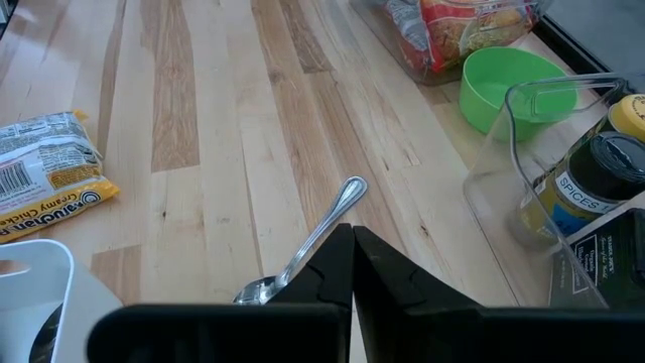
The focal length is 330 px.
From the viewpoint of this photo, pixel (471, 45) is 37 cm away.
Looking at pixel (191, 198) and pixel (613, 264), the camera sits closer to pixel (613, 264).
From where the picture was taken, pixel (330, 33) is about 46 cm away.
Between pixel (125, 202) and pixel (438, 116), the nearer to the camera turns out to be pixel (125, 202).
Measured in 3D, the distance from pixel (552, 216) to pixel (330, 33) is 36 cm.
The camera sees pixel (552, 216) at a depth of 25 cm.
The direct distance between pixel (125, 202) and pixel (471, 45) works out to 40 cm.
